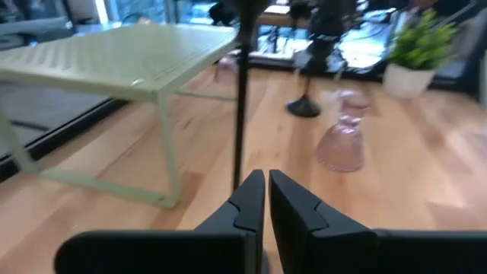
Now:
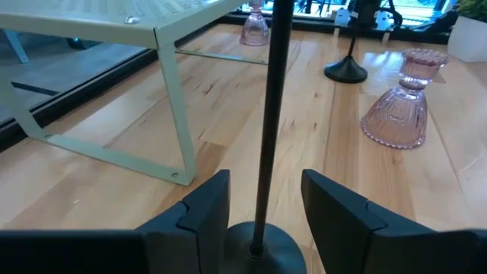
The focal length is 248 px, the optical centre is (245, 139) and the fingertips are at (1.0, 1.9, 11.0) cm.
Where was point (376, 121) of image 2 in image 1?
[325, 150]
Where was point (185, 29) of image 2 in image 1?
[175, 84]
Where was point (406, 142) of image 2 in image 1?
[349, 167]
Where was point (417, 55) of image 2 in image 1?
[351, 100]
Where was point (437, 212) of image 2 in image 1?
[372, 220]
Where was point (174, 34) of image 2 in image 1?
[168, 91]
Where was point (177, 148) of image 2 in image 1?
[162, 176]
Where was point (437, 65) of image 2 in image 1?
[363, 108]
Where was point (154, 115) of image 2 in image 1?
[139, 148]
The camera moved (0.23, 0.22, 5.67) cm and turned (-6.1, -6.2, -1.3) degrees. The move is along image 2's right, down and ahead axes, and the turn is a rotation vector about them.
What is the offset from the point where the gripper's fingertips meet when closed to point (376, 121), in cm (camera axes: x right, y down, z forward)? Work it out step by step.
Same point in image 1: (325, 150)
Lens distortion: small
Corrected for the turn = (325, 150) rotated by (6.1, 6.2, 1.3) degrees = (356, 126)
Shift in x = 356 - 376 = -20 px
Pixels from centre = 356 - 245 = 111 px
Depth = (focal length × move right - pixels from centre × move ahead) / shift = (248 × 0.23 - 111 × 5.67) / (-20) = (57.04 - 629.37) / (-20) = -572.33 / (-20) = 28.6 cm
Right of the camera ≈ 15.3 cm
Down from the camera ≈ -2.2 cm
Offset = (right, down, depth) - fingertips = (15.3, -2.2, 28.6) - (1.0, 1.9, 11.0) = (14.3, -4.1, 17.6) cm
Between the fingers? no
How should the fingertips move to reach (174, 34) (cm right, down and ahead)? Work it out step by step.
Same point in image 1: (168, 91)
Lens distortion: small
Corrected for the turn = (168, 91) rotated by (6.1, 6.2, 1.3) degrees = (196, 63)
Shift in y = 63 - 34 = 29 px
Pixels from centre = 63 - 139 = -76 px
Depth = (focal length × move down - pixels from centre × move ahead) / shift = (248 × 0.22 - (-76) × 5.67) / 29 = (54.56 - (-430.92)) / 29 = 485.48 / 29 = 16.7 cm
Right of the camera = (x - centre x) × depth / focal length = (174 - 245) × 16.7 / 248 = -4.8 cm
Down from the camera = (y - centre y) × depth / focal length = (34 - 139) × 16.7 / 248 = -7.1 cm
Offset = (right, down, depth) - fingertips = (-4.8, -7.1, 16.7) - (1.0, 1.9, 11.0) = (-5.8, -9.0, 5.7) cm
Between the fingers? no
